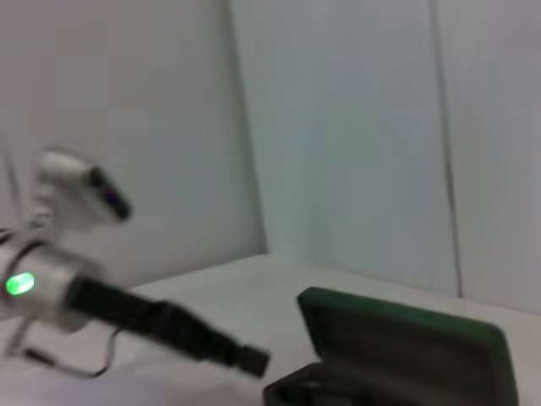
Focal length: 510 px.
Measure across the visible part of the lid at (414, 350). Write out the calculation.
Actual size ~ 14.7 cm
Opposite edges: (307, 327), (512, 372)
Size in the image = sqrt((512 - 307)**2 + (372 - 327)**2) = 210 px
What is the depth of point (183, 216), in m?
0.78
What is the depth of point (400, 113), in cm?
54.8
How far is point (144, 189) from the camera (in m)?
0.74
